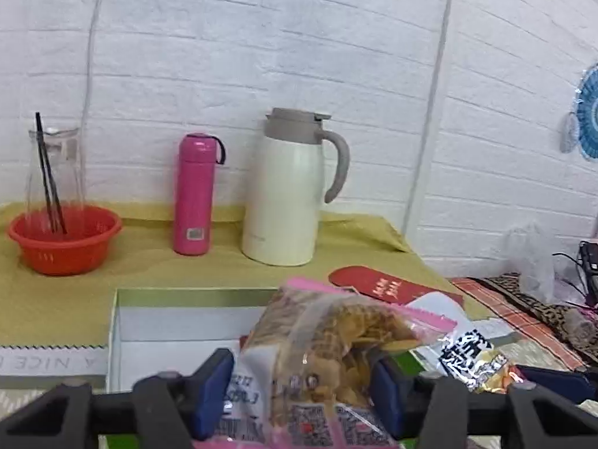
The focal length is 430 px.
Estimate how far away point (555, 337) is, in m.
0.790
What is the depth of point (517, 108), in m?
0.942
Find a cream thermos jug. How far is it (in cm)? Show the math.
Location: (288, 173)
Endpoints: (271, 264), (316, 113)
Apparent size = √((316 − 271)² + (264 − 113)²) = 158 px
Actual size ≈ 26.2 cm
Distance from the camera = focal length × actual size / apparent size = 430 × 26.2 / 158 = 71.3 cm
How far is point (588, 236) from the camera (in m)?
1.265
